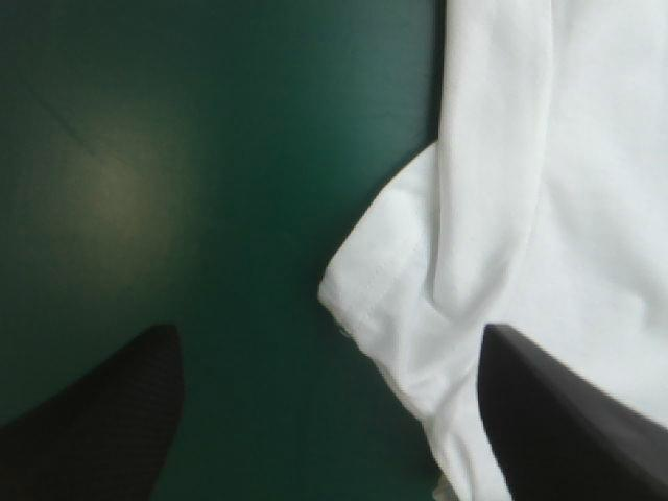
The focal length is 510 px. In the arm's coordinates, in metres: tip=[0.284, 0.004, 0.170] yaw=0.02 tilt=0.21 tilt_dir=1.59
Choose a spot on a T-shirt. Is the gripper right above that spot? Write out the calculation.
T-shirt: at (525, 221)
Where the gripper would land: (333, 281)
Error right in the image: about 0.073 m
Error up in the image: about 0.019 m
Image right, in the arm's axes = (cos(yaw), sin(yaw)) = (cos(0.02), sin(0.02)) = (1.000, 0.020)
Image up, in the arm's axes = (-sin(yaw), cos(yaw)) = (-0.020, 1.000)
Move = error right * image right + error up * image up = 0.073 * (1.000, 0.020) + 0.019 * (-0.020, 1.000) = (0.073, 0.020) m
New position = tip + move = (0.284, 0.004) + (0.073, 0.020) = (0.357, 0.024) m
Length of the move = sqrt(0.073^2 + 0.020^2) = 0.076 m
Lined up (within 0.02 m)? 0.076 >= 0.02, so no
